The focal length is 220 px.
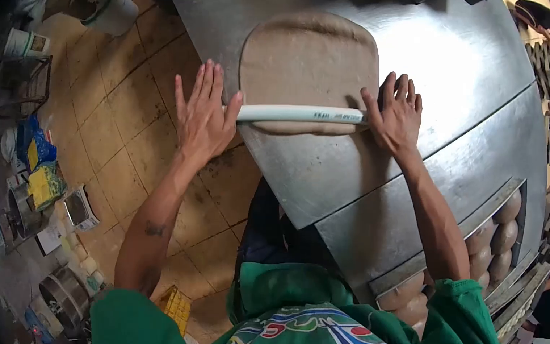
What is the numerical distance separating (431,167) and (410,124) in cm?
14.3

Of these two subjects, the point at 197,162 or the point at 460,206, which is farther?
the point at 460,206

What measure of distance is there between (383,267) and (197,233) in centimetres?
116.1

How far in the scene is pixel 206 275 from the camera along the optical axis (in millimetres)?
1361

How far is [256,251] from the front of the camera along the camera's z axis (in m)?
0.588

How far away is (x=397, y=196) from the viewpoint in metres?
0.401

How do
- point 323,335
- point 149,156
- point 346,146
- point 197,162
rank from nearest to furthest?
point 323,335 < point 197,162 < point 346,146 < point 149,156

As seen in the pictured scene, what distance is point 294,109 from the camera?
34.6 centimetres

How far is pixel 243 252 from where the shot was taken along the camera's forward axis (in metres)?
0.587

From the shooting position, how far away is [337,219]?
16.15 inches

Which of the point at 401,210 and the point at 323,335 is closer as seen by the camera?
the point at 323,335

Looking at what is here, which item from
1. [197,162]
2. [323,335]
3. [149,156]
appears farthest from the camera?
[149,156]

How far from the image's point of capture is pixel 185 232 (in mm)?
1304

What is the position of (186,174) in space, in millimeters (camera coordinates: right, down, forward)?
(-129, 2, 307)

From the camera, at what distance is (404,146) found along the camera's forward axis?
0.313 m

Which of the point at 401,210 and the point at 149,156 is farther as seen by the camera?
the point at 149,156

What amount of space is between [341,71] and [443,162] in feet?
0.985

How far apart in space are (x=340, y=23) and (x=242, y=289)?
56.2 centimetres

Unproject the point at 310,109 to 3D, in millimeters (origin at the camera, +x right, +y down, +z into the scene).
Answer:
(54, -99, 343)

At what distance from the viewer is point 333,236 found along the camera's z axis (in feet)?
1.376

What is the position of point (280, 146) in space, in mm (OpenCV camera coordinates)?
(10, -44, 383)

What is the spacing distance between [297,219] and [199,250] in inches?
45.53

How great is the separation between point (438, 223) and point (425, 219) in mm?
24
